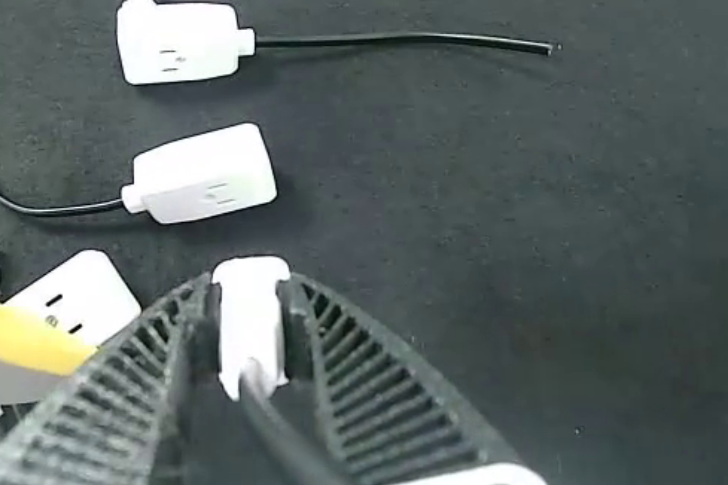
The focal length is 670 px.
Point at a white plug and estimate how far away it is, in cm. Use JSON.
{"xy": [252, 325], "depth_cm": 12.1}
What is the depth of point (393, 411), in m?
0.09
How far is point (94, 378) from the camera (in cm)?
9.8
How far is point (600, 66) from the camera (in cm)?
27.3
